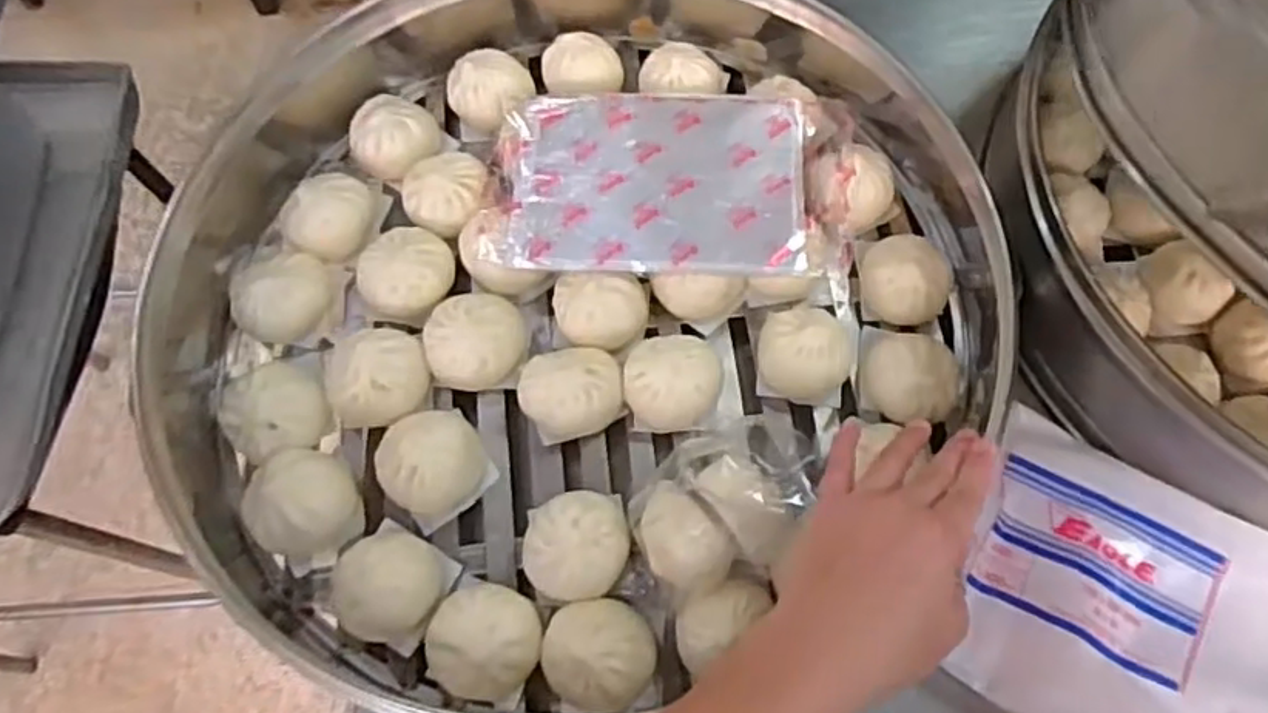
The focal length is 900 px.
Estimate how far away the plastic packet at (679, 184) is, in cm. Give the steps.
Edge pixels: (500, 177), (805, 184)
Real size ≈ 22.0 cm
Size in pixels = √((805 - 500)² + (184 - 177)²) = 305 px
Depth = focal length · real size / size in pixels = 900 · 22.0 / 305 = 64.9 cm
